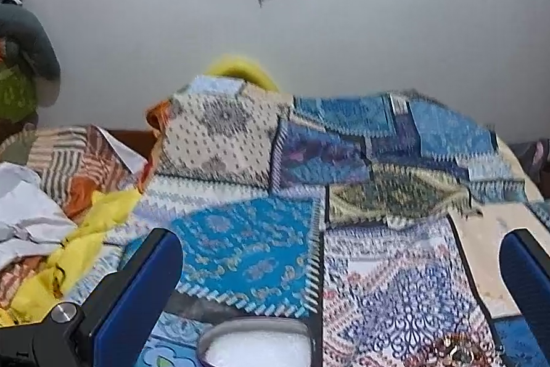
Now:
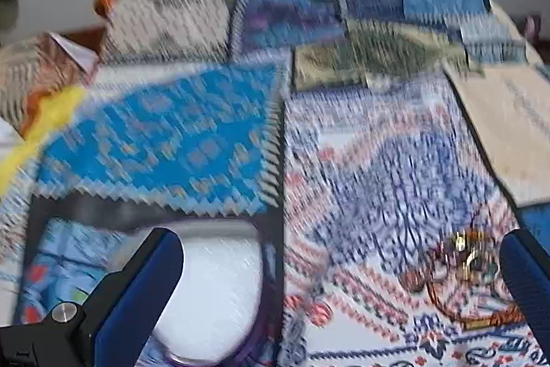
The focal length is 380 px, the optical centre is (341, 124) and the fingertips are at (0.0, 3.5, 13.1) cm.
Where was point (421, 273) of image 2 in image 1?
[418, 360]
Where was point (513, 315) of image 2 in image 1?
out of view
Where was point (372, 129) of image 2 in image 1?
[390, 261]
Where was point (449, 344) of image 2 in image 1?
out of view
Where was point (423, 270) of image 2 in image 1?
[420, 358]
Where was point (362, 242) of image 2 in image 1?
[380, 339]
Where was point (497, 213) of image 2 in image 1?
[476, 323]
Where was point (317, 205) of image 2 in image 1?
[347, 314]
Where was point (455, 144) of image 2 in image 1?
[451, 274]
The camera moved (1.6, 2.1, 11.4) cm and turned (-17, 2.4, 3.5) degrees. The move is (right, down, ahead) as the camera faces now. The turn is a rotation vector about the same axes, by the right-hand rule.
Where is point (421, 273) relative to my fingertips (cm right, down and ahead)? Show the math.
In image 1: (418, 360)
Lens distortion: too large to triangulate
Depth ≈ 19.5 cm
Right of the camera ≈ 4.4 cm
Down from the camera ≈ 8.2 cm
From the fingertips = (right, down, depth) − fingertips = (4.4, 8.2, 19.5) − (0.0, 3.5, 13.1) = (4.4, 4.7, 6.4) cm
Is that point where the fingertips would close? no
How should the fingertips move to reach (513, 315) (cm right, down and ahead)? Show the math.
In image 1: out of view, so can't triangulate
Depth ≈ 16.2 cm
Right of the camera ≈ 8.8 cm
Down from the camera ≈ 9.8 cm
From the fingertips = (right, down, depth) − fingertips = (8.8, 9.8, 16.2) − (0.0, 3.5, 13.1) = (8.8, 6.3, 3.1) cm
Is that point where the fingertips would close? no
